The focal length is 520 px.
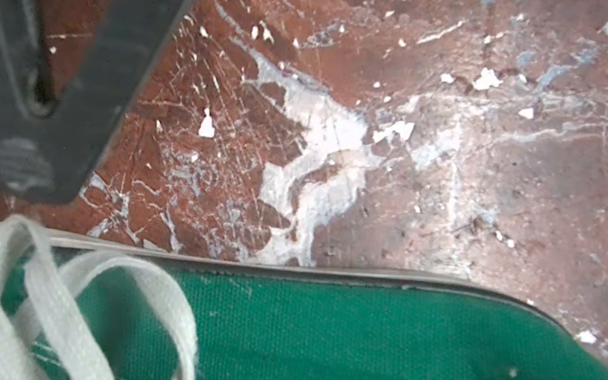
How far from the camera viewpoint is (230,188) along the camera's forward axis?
16.4 centimetres

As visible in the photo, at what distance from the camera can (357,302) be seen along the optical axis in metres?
0.14

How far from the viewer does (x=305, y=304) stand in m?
0.13

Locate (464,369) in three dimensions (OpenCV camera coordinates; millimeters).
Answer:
(35, 40, 137)

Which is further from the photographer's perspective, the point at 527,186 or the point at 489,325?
the point at 527,186

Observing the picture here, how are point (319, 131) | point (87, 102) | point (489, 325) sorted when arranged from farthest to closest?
point (319, 131) → point (489, 325) → point (87, 102)

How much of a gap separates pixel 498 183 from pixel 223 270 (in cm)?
9.4

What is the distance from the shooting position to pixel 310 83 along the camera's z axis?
0.17 m

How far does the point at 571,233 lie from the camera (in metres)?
0.19

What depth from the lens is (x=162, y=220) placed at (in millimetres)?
158

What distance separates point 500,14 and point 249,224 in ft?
0.33

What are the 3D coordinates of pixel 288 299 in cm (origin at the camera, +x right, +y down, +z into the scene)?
(-0.5, 2.6, 13.4)

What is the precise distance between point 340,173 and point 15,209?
0.10m

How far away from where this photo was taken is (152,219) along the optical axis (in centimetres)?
15.7

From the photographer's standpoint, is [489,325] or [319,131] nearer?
[489,325]

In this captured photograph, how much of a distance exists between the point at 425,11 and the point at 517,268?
0.08m

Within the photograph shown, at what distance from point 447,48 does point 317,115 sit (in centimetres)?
4.5

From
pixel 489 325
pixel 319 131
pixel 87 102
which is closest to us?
pixel 87 102

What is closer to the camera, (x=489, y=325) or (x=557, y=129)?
(x=489, y=325)

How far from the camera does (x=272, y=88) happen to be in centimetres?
17.2

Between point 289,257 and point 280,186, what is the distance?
0.068ft

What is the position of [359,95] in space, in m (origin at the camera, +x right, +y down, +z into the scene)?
(0.015, -0.027, 0.179)

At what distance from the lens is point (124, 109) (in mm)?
82
